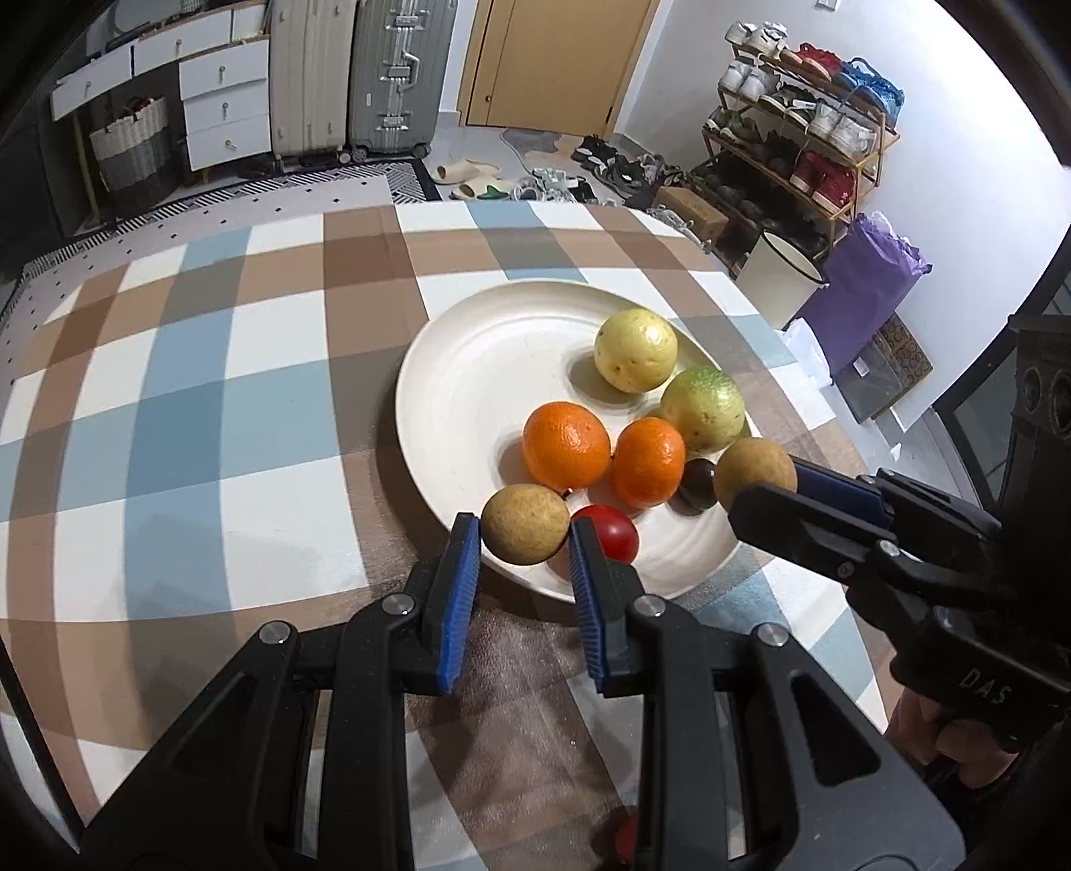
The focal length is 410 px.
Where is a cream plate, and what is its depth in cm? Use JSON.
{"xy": [462, 382], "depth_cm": 21.3}
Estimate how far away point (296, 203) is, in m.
1.033
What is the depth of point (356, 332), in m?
0.229
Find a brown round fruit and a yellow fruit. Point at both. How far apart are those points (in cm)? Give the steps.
Brown round fruit: pixel (526, 524), depth ≈ 11.1 cm
Yellow fruit: pixel (634, 350), depth ≈ 20.7 cm
Difference in the image plane ≈ 8.6 cm
Depth difference = 20.7 − 11.1 = 9.6 cm
Distance = √(difference in the image plane² + depth difference²) = √(8.6² + 9.6²) = 12.9 cm
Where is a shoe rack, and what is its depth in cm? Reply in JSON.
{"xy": [804, 135], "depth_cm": 86.9}
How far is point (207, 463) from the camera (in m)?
0.161
